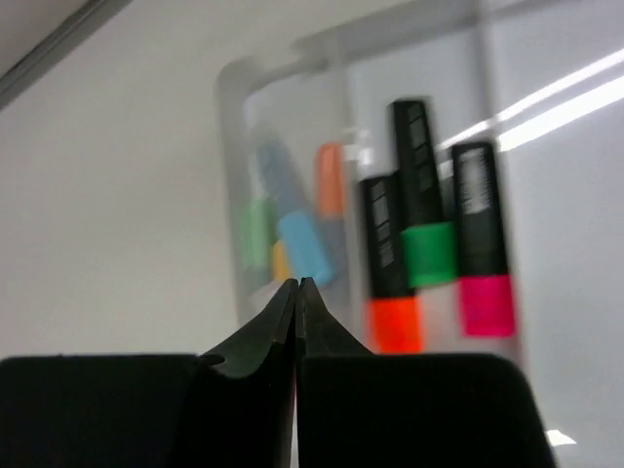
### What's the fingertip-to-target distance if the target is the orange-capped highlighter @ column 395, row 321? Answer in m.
0.092 m

